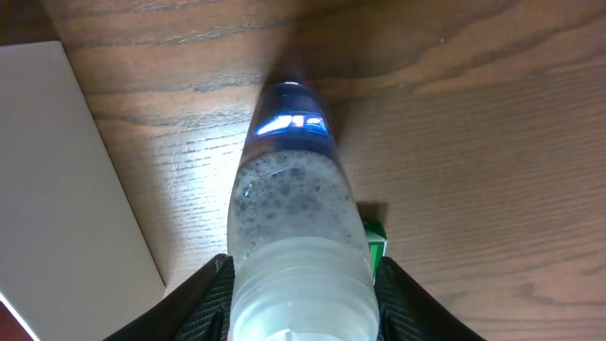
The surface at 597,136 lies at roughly twenty centimetres from the camera.
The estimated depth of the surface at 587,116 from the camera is nineteen centimetres.
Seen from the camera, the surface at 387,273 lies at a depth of eight centimetres.
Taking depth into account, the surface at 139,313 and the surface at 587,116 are thirty-one centimetres apart.
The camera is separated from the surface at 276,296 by seven centimetres.
